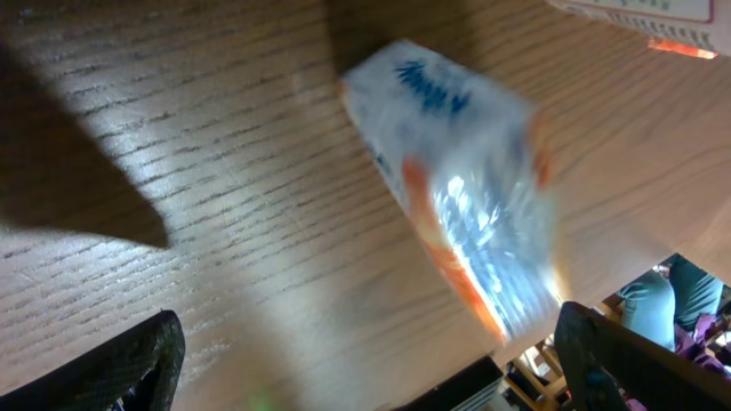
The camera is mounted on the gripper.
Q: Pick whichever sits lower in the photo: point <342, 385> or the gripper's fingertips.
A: point <342, 385>
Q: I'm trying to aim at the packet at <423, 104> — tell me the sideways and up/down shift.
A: 1.4cm right, 5.7cm up
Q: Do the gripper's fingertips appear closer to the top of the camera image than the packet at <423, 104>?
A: no
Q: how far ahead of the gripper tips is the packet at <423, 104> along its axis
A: 1.4cm
